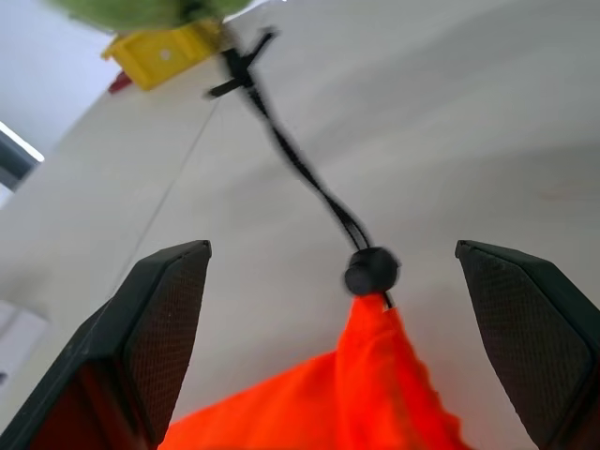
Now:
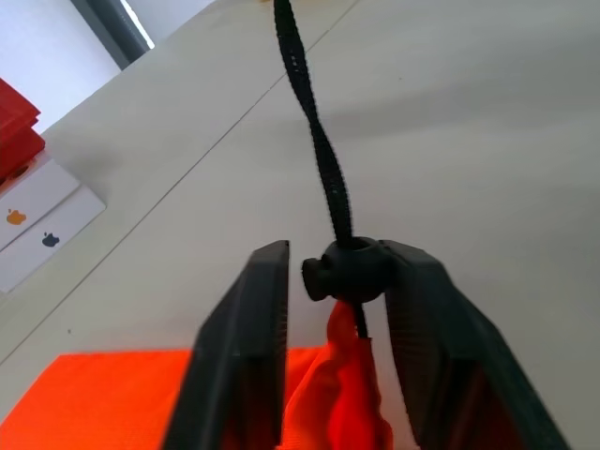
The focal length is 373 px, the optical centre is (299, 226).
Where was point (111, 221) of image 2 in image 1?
[61, 335]
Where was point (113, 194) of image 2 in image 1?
[54, 308]
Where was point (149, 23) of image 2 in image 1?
[32, 137]
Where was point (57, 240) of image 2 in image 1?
[4, 374]
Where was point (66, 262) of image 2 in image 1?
[22, 393]
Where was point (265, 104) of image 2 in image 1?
[182, 180]
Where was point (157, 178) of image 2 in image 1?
[98, 277]
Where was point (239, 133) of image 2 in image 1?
[166, 212]
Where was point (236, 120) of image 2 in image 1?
[159, 201]
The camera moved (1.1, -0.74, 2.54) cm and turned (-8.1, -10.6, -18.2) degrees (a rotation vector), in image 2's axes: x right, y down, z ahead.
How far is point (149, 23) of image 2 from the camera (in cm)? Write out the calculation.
In image 1: (32, 137)
Lens distortion: small
Corrected for the turn = (32, 137) rotated by (8.1, 10.6, 18.2) degrees = (158, 25)
Disparity in x = 158 - 149 = 9 px, too small to triangulate
Depth ~ 90.7 cm
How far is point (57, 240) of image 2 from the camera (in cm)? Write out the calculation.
In image 1: (4, 374)
Lens distortion: small
Corrected for the turn = (4, 374) rotated by (8.1, 10.6, 18.2) degrees = (90, 229)
Disparity in x = 90 - 57 = 33 px
Pixels from centre = 90 - 299 = -209 px
Depth = (focal length * move right - pixels from centre * move ahead) / disparity = (373 * 1.1 - (-209) * 2.54) / 33 = (410.3 - (-530.86)) / 33 = 941.16 / 33 = 28.5 cm
